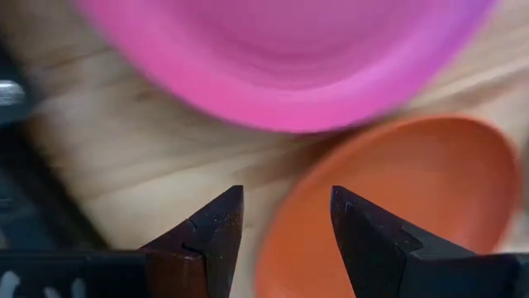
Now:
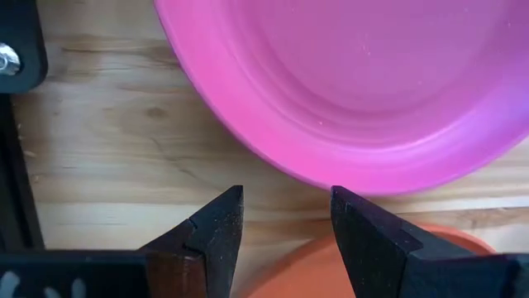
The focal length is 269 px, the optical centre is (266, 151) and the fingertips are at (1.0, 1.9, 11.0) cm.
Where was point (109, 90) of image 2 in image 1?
[98, 89]
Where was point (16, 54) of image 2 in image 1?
[18, 84]
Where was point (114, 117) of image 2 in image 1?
[111, 111]
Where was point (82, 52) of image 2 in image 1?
[61, 64]
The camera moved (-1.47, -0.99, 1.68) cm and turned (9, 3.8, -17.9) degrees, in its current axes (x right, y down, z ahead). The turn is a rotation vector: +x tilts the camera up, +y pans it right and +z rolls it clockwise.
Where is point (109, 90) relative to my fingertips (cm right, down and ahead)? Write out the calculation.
Match in image 1: (98, 89)
Lens distortion: small, but the shift is too small to rely on once the turn is undone
Depth by eye: about 12.1 cm
Right of the camera = (x - centre x) * depth / focal length = (109 - 266) * 12.1 / 269 = -7.1 cm
Down from the camera = (y - centre y) * depth / focal length = (90 - 151) * 12.1 / 269 = -2.7 cm
From the fingertips = (right, down, depth) - fingertips = (-7.1, -2.7, 12.1) - (1.0, 1.9, 11.0) = (-8.1, -4.6, 1.1) cm
Between the fingers? no
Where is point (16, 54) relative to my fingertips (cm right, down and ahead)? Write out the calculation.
Match in image 1: (18, 84)
Lens distortion: small
Corrected for the turn = (18, 84) rotated by (-9, -3.8, 17.9) degrees = (24, 48)
Parallax in x = 24 - 16 = 8 px, too small to triangulate
Depth by eye: about 10.2 cm
Right of the camera = (x - centre x) * depth / focal length = (16 - 266) * 10.2 / 269 = -9.5 cm
Down from the camera = (y - centre y) * depth / focal length = (54 - 151) * 10.2 / 269 = -3.7 cm
From the fingertips = (right, down, depth) - fingertips = (-9.5, -3.7, 10.2) - (1.0, 1.9, 11.0) = (-10.5, -5.6, -0.8) cm
Between the fingers? no
